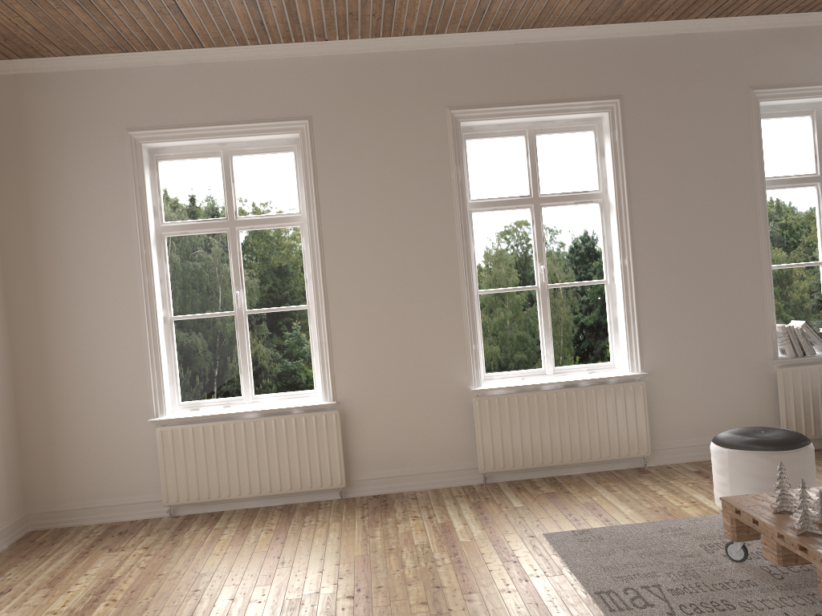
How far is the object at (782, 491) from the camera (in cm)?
304.1
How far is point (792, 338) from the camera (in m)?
5.113
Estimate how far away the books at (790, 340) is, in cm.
516.1
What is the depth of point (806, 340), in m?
5.110
